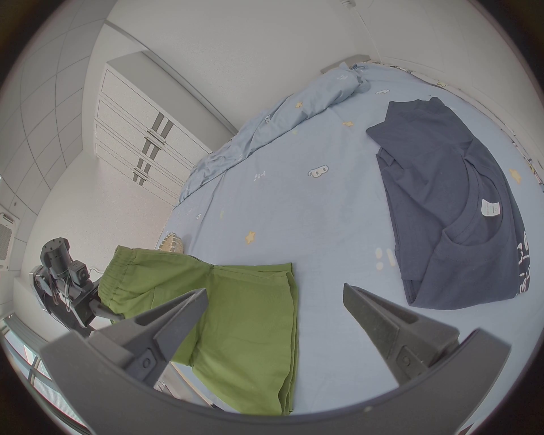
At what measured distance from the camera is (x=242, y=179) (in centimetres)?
58.8

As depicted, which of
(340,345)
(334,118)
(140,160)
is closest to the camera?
(340,345)

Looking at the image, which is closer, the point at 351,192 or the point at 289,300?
the point at 289,300

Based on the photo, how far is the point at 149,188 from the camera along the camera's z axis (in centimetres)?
189.1

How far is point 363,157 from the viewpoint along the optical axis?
0.278 m

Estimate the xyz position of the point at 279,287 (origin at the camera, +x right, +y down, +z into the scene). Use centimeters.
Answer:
(1.4, 12.1, 24.0)

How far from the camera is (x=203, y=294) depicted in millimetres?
80

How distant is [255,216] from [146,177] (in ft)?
7.411

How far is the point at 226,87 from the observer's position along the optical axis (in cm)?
116.8

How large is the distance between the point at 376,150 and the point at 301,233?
250 mm

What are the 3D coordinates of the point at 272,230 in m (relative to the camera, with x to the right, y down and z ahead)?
(0.004, 0.029, 0.338)

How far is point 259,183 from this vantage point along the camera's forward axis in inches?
19.13

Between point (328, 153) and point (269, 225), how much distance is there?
0.242m

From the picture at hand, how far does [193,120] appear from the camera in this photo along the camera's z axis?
1.185 metres

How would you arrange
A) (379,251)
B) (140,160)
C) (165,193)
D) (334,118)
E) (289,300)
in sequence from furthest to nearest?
(165,193)
(140,160)
(334,118)
(289,300)
(379,251)

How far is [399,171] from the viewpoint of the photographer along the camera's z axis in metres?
0.202

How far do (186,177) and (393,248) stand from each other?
6.676ft

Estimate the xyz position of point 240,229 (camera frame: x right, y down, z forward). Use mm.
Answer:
(-90, 32, 419)

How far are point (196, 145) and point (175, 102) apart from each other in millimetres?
506

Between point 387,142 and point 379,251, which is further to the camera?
point 387,142

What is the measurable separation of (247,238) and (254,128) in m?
0.603

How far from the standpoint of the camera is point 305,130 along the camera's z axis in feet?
1.606

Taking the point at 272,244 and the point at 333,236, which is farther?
the point at 272,244
